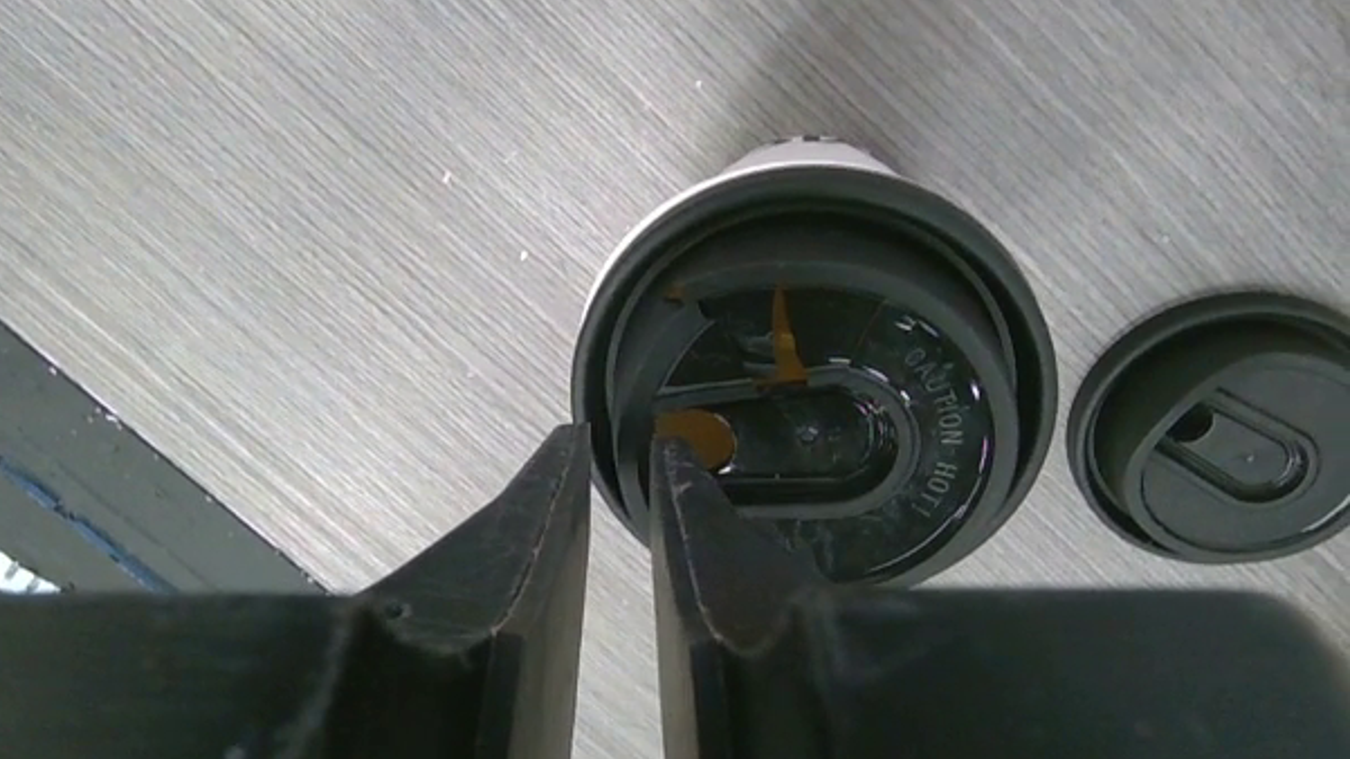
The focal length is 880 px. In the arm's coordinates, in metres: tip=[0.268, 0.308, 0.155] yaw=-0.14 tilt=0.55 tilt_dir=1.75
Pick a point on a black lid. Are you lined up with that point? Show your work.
Black lid: at (1211, 416)
Going straight down, the gripper lands at: (624, 440)
Error right in the picture: about 0.149 m
Error up in the picture: about -0.035 m, after correcting for the viewing angle (in raw pixels, the point is above the landing spot)
Picture right, in the arm's axes = (cos(yaw), sin(yaw)) = (cos(-0.14), sin(-0.14)) = (0.990, -0.140)
Picture up, in the arm's axes = (-sin(yaw), cos(yaw)) = (0.140, 0.990)
Move = error right * picture right + error up * picture up = 0.149 * (0.990, -0.140) + (-0.035) * (0.140, 0.990) = (0.143, -0.056) m
Goal = tip + move = (0.268, 0.308) + (0.143, -0.056) = (0.411, 0.252) m
Length of the move = sqrt(0.143^2 + (-0.056)^2) = 0.154 m
Lined up (within 0.02 m)? 0.154 >= 0.02, so no
